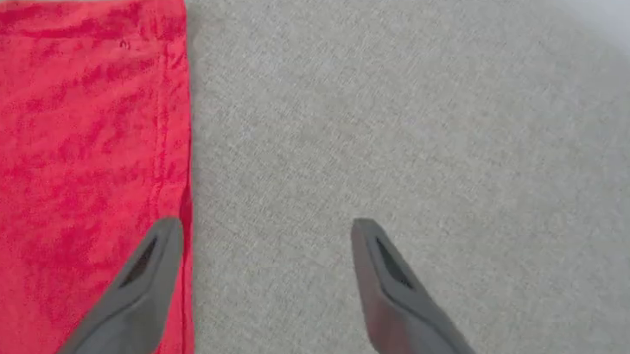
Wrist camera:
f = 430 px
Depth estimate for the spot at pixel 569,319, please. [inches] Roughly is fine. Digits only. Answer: 11
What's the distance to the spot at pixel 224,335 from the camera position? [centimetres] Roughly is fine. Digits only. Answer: 21
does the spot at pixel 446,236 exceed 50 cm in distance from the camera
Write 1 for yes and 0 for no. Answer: 0
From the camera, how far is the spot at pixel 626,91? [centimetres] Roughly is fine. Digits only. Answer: 33
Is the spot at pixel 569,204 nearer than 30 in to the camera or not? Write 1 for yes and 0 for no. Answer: 1
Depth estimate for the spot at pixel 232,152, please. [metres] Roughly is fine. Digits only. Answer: 0.23
